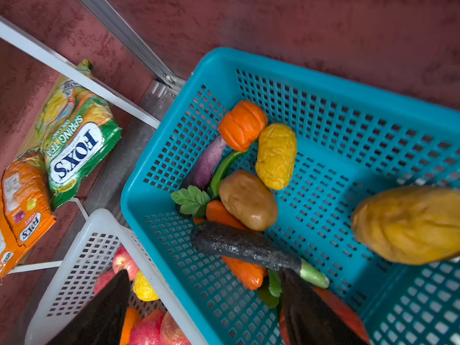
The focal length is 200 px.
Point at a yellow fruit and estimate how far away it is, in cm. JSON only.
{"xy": [416, 224], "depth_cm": 16.8}
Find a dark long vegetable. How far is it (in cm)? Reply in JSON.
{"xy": [216, 238], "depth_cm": 24.7}
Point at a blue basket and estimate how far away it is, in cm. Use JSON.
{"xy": [376, 140], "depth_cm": 20.2}
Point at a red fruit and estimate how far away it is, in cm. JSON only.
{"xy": [173, 339], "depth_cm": 24.2}
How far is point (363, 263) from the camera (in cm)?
22.6
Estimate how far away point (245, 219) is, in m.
0.25
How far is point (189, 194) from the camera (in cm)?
30.2
